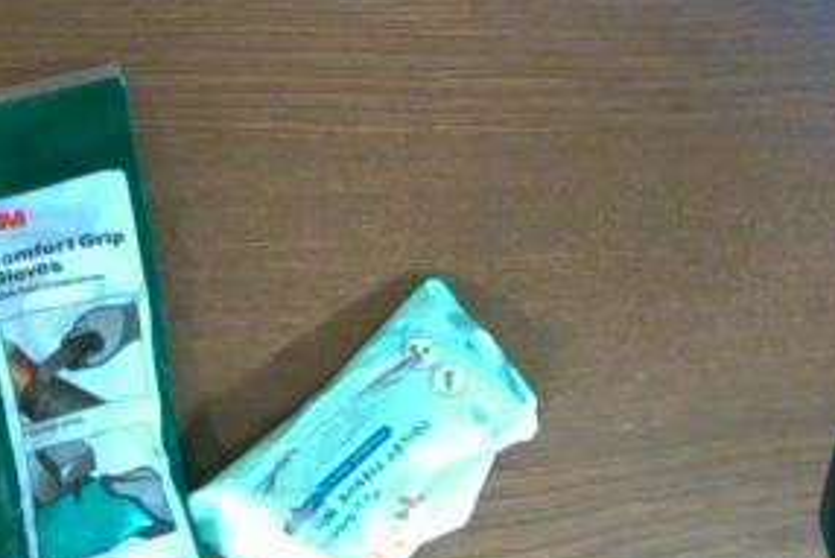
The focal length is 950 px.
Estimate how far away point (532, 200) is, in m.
0.386
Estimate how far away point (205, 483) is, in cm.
35.0
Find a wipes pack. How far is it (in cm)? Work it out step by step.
Position in the image: (351, 486)
Edges: (314, 401), (438, 537)
Apparent size = √((438 - 314)² + (537 - 401)²) = 184 px
True size ≈ 6.2 cm
Distance from the camera = focal length × true size / apparent size = 950 × 6.2 / 184 = 32.0 cm
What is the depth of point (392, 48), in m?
0.400
